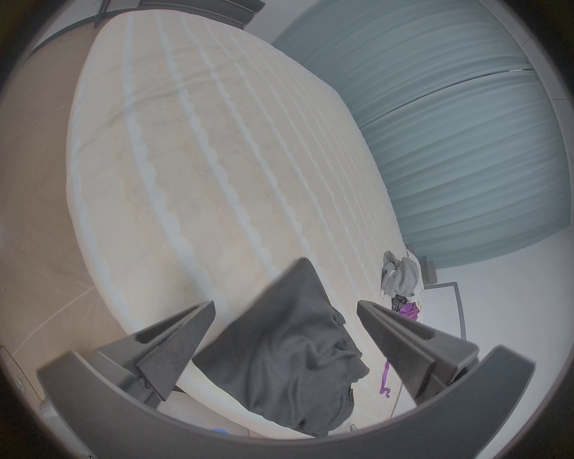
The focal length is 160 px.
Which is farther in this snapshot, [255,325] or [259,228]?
[259,228]

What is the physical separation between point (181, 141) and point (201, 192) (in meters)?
0.07

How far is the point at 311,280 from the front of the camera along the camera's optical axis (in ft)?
0.68

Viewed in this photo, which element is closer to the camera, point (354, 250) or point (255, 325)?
point (255, 325)

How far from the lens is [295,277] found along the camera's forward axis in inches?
7.63

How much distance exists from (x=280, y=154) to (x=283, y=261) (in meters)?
0.18

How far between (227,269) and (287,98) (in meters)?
0.43

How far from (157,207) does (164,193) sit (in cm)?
1.6

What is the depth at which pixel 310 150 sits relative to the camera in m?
0.34

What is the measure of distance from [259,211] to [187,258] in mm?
104

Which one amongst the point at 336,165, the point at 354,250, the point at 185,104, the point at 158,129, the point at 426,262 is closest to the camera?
the point at 158,129

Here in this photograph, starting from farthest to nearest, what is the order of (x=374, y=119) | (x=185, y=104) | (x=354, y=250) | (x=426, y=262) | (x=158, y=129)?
(x=426, y=262), (x=374, y=119), (x=354, y=250), (x=185, y=104), (x=158, y=129)

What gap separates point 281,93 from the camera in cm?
32.2

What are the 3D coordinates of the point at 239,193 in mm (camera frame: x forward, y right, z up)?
(184, -58, 45)

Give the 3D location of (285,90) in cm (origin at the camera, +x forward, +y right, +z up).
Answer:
(34.3, -0.2, 38.9)

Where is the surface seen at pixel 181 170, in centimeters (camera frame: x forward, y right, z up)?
(14.0, -11.1, 6.2)

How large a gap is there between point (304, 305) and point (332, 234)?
0.554 ft

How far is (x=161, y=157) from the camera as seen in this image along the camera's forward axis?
0.13 meters

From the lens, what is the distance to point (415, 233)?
4.397 feet

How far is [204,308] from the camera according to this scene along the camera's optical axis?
77 mm

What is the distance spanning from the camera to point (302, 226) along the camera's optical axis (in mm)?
251

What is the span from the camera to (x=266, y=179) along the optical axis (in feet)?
0.73

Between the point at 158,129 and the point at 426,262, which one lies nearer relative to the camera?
the point at 158,129
